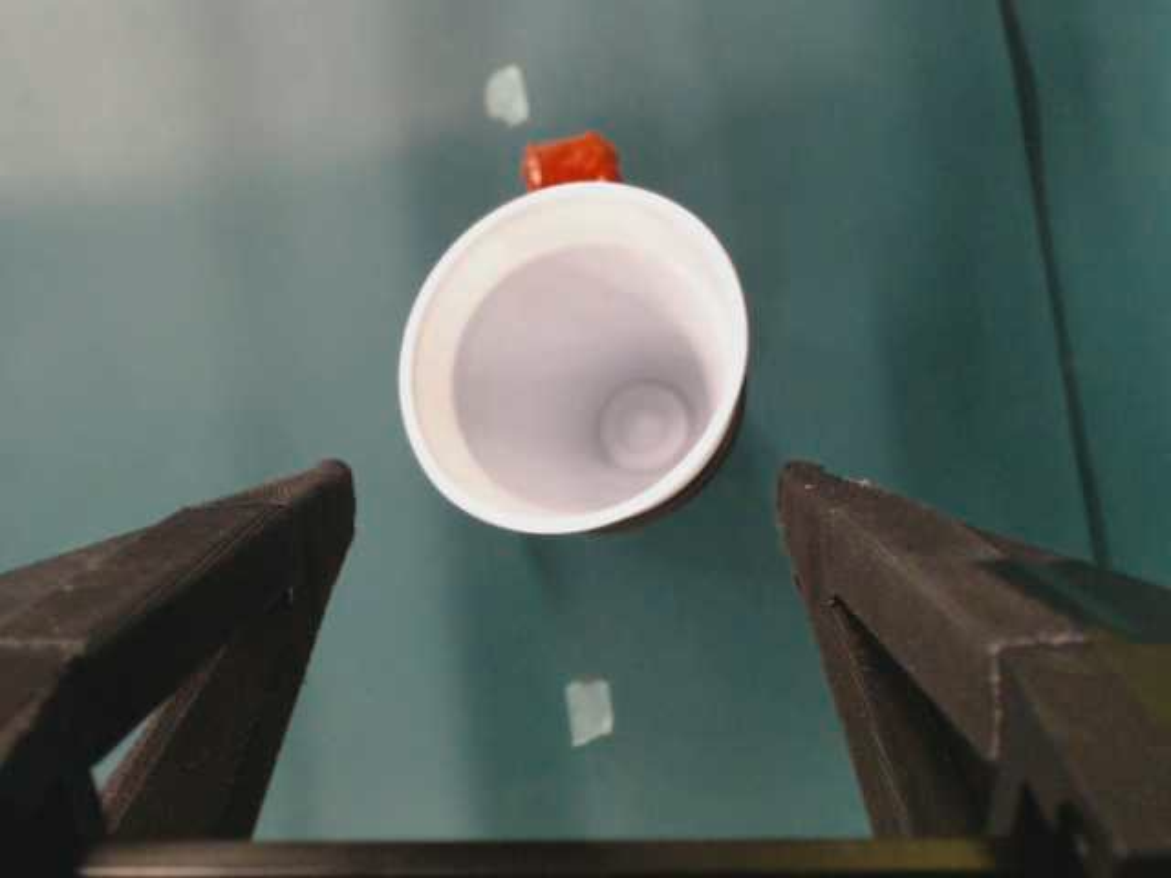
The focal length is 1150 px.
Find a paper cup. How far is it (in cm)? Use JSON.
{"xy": [577, 357], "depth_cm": 29.9}
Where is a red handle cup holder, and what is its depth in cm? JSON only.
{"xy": [571, 160], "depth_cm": 26.8}
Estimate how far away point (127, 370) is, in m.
0.332
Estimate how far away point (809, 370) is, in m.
0.328
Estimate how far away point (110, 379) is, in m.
0.332
